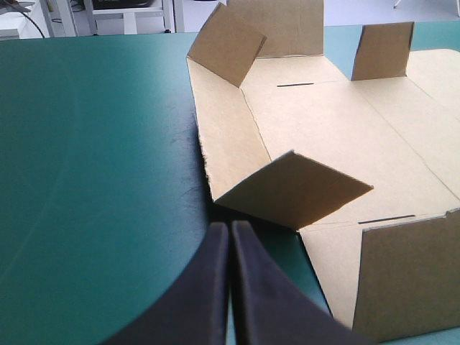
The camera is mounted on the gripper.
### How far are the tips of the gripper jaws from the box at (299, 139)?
345 millimetres

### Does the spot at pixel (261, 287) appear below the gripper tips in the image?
yes

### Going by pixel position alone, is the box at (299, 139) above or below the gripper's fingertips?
above

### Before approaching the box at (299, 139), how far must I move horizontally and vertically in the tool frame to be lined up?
right 93 millimetres, down 69 millimetres

